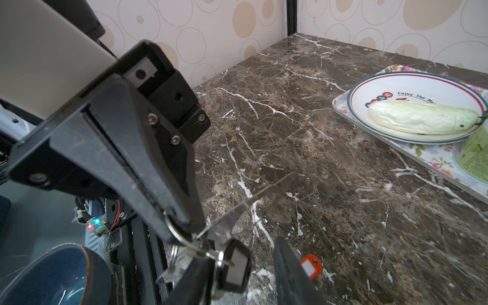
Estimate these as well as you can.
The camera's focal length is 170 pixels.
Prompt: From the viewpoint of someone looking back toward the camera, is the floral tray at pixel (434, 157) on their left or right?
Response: Left.

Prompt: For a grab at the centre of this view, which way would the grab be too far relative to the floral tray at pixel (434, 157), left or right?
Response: Left.

